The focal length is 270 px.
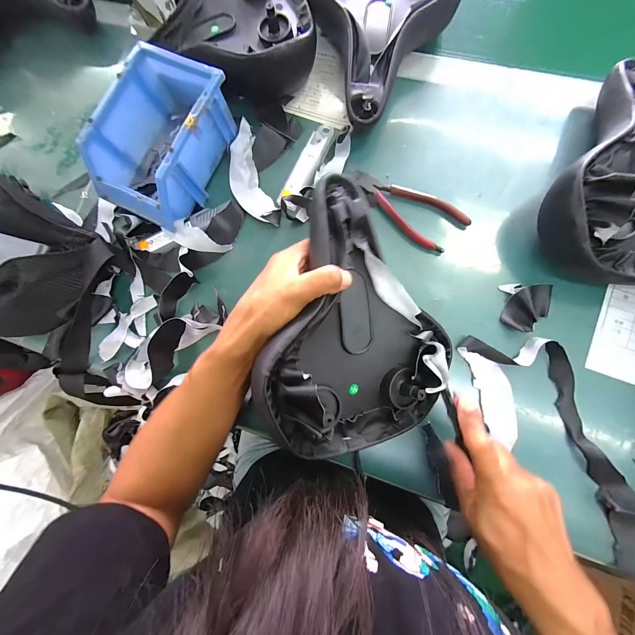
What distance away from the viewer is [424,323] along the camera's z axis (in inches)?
9.91

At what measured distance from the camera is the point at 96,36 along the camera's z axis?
0.432 m

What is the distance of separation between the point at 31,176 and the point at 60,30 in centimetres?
24.6

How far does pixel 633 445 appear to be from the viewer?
0.281m

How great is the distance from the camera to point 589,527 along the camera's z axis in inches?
10.90

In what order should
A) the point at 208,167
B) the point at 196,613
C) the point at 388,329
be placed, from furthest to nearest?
the point at 208,167, the point at 388,329, the point at 196,613

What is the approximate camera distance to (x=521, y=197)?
323 millimetres

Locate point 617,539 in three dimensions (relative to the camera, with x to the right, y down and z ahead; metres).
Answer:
(0.300, 0.221, 0.266)

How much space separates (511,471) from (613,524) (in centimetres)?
17.7

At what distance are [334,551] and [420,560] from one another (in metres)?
0.070

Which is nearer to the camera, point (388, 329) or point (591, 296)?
point (388, 329)

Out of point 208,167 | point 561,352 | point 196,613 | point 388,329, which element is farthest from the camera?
point 208,167

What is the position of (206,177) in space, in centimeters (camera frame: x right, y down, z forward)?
(-14.7, -18.5, 35.2)

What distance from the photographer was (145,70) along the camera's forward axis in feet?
1.085

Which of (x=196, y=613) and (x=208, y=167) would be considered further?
(x=208, y=167)

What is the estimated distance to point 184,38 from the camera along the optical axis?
349 millimetres

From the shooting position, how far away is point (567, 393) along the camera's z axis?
0.288 meters

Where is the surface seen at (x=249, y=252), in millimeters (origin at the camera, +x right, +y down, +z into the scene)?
(-88, -84, 346)

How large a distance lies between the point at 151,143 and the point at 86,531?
17.59 inches

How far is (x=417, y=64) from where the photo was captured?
362mm

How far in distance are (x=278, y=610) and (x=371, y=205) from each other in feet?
1.174

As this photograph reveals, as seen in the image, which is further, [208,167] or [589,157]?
[208,167]

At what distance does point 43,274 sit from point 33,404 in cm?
60.1
